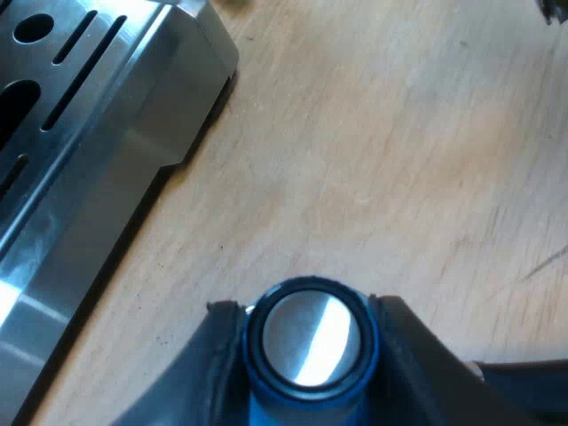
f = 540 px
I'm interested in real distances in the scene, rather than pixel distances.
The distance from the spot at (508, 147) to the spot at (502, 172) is 13 millimetres.
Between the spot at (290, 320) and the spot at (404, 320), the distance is 22 millimetres.
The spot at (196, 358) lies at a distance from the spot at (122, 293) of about 134 millimetres.
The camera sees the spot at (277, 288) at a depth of 105 millimetres.
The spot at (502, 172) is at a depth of 225 millimetres.
